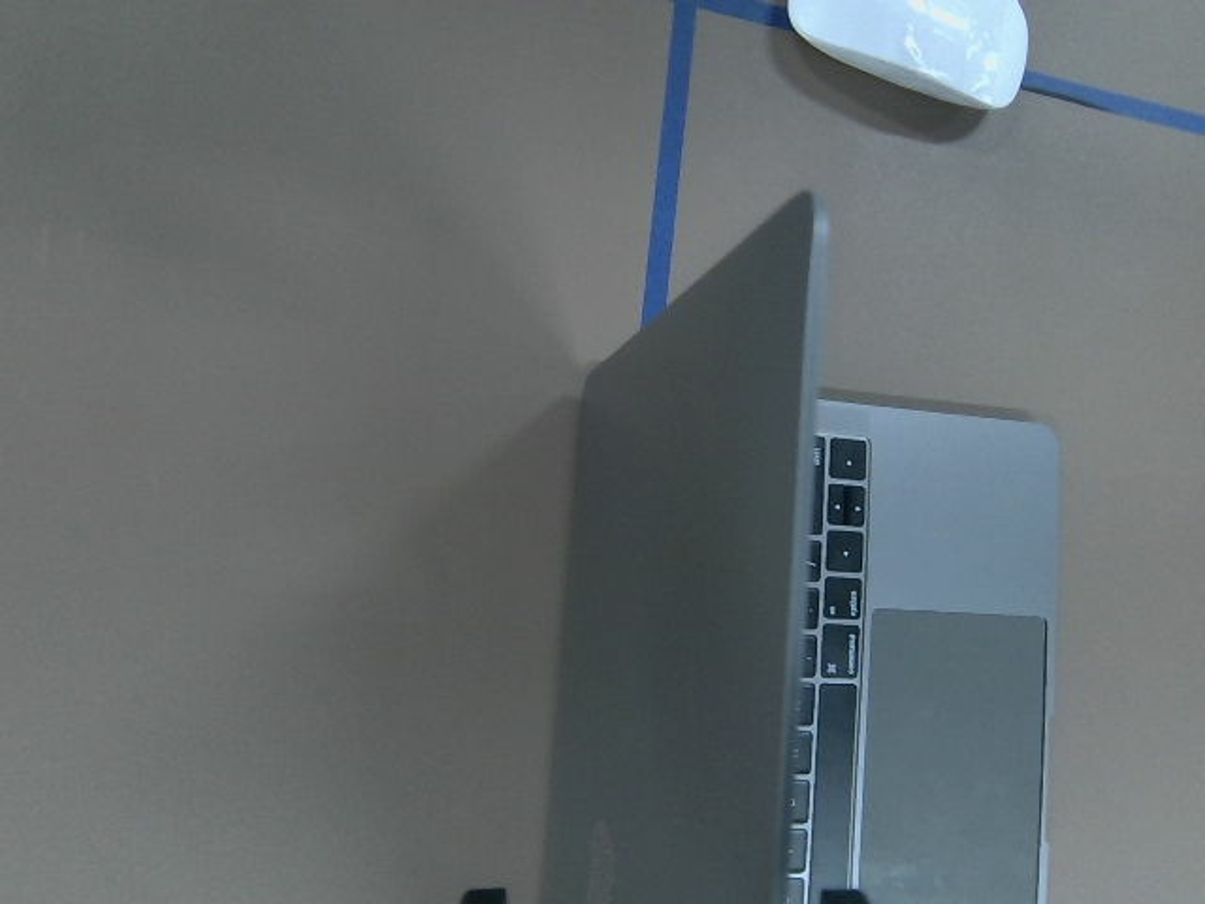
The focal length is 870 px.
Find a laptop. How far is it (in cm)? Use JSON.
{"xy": [793, 631], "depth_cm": 16.5}
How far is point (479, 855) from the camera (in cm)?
32.4
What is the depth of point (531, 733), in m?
0.331
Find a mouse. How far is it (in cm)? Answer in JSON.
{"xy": [961, 51], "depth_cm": 36.7}
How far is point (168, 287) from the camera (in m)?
0.315
